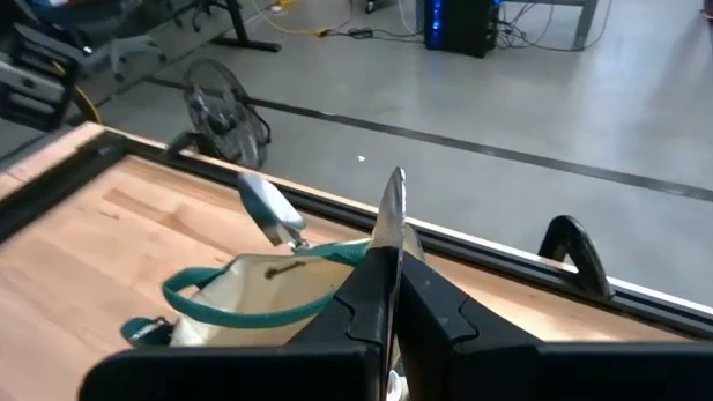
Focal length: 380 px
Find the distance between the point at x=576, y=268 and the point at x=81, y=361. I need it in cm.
Roughly 51.5 cm.
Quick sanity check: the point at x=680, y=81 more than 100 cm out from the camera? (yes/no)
Yes
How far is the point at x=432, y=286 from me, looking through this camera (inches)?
3.1 in from the camera.
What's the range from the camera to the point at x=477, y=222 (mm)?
Close to 1577 mm.
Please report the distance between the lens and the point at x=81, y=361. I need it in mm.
380 mm, roughly.
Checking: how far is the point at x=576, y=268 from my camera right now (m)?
Looks like 0.380 m.
